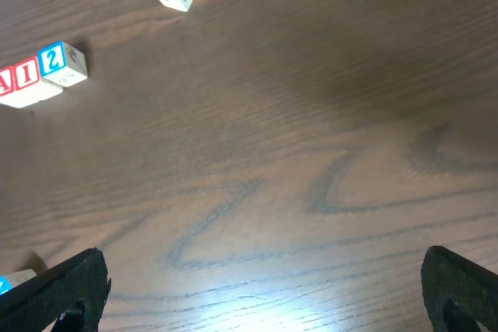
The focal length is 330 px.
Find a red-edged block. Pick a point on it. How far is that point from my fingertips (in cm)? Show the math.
Where the fingertips would meet: at (258, 273), depth: about 9.5 cm
Red-edged block: at (18, 86), depth: about 31.6 cm
Ahead = object depth - fingertip depth = 31.6 - 9.5 = 22.1 cm
Right of the fingertips: about -23.6 cm
Down from the fingertips: about -10.1 cm
Total distance = sqrt(ahead^2 + right^2 + down^2) = sqrt(22.1^2 + (-23.6)^2 + (-10.1)^2) = 33.9 cm
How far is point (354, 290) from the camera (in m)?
0.256
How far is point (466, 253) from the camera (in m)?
0.243
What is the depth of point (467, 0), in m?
0.269
